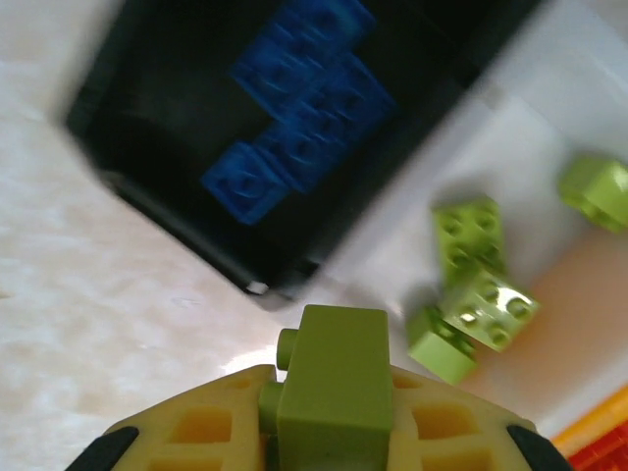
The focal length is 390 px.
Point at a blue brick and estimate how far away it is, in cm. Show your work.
Position in the image: (240, 181)
Endpoints: (221, 159), (270, 209)
Span in the image = sqrt((270 - 221)**2 + (209 - 159)**2) = 70 px
Actual span ~ 3.7 cm
Depth = focal length * actual span / span in the image = 390 * 3.7 / 70 = 20.6 cm
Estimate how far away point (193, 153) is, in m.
0.225
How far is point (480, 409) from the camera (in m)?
0.068
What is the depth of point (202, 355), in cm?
27.1
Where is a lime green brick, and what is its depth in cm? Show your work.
Position in the image: (483, 306)
Endpoints: (456, 285), (517, 332)
Span in the image = sqrt((517 - 456)**2 + (332 - 285)**2) = 77 px
Actual span ~ 3.5 cm
Depth = focal length * actual span / span in the image = 390 * 3.5 / 77 = 17.7 cm
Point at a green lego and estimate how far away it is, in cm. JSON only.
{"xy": [330, 412], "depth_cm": 6.3}
